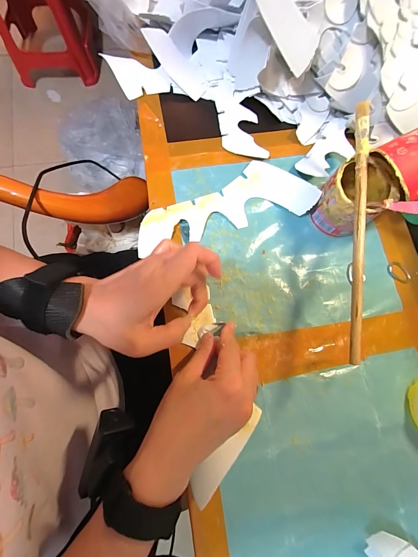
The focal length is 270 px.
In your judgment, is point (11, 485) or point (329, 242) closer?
point (11, 485)

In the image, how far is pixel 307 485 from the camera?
26.8 cm

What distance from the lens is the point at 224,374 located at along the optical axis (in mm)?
224

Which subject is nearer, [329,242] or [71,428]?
[71,428]

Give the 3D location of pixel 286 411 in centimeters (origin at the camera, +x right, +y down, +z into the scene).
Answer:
(8.3, 14.1, 28.3)

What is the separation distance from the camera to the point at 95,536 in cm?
19.0

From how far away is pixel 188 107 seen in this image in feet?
1.204

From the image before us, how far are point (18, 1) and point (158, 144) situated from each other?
1.419 metres

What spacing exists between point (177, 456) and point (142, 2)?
52.5cm

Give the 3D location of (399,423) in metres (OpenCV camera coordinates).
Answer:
(0.202, 0.154, 0.282)

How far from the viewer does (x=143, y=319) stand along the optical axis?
8.54 inches

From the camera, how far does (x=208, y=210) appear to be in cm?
32.5

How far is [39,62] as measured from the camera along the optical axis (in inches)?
42.59

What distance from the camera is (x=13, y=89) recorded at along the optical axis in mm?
1197

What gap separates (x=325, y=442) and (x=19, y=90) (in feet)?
5.511

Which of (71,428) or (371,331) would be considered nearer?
(71,428)

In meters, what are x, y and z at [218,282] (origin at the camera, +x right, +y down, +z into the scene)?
(0.011, 0.005, 0.307)

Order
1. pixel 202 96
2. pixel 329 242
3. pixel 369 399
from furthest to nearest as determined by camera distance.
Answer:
pixel 202 96
pixel 329 242
pixel 369 399

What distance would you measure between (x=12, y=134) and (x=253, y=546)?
5.334 feet

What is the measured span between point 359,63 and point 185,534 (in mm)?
618

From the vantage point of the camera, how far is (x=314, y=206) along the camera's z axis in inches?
12.17

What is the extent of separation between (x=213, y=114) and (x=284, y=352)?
32.2cm

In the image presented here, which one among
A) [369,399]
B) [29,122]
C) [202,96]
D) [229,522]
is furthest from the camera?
[29,122]
